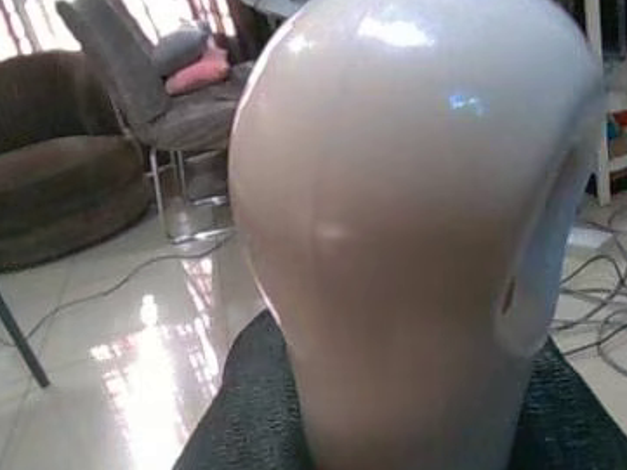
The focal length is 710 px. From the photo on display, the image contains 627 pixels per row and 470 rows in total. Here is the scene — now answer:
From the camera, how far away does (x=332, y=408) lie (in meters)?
0.058

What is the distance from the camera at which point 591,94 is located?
0.217ft

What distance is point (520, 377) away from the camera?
0.058 m

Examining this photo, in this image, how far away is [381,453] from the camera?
5.8 cm

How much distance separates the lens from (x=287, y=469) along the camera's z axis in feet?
0.203

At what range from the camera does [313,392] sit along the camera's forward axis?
2.30 inches

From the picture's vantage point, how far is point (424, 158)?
0.060 metres
